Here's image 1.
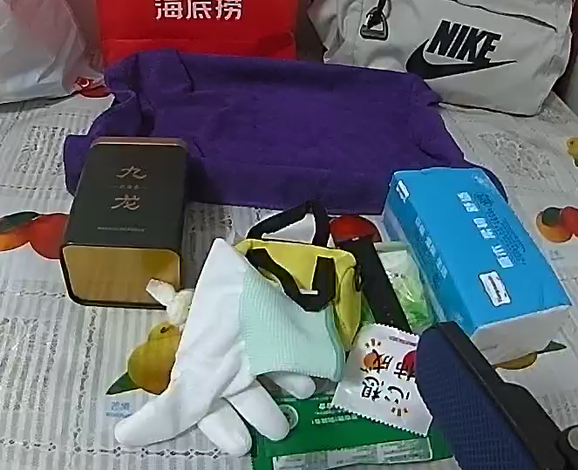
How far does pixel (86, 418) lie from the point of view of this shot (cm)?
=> approx. 29.2cm
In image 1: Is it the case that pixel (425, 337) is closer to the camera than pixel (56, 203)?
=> yes
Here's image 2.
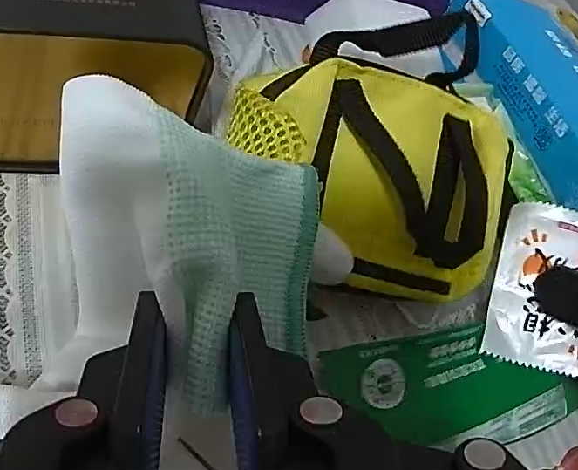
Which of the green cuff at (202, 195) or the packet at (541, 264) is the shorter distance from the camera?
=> the green cuff
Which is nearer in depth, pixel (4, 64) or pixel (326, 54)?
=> pixel (4, 64)
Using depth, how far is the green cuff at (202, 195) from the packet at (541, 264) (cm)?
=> approx. 14.5cm
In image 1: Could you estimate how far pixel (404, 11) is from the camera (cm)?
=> approx. 57.3cm
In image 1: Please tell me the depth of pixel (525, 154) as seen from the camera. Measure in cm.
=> approx. 56.6cm
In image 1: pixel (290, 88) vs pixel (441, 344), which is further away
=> pixel (290, 88)
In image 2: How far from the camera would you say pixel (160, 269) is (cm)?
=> approx. 11.2cm
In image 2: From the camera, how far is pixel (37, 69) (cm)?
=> approx. 13.1cm
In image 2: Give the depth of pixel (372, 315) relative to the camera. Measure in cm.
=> approx. 19.0cm
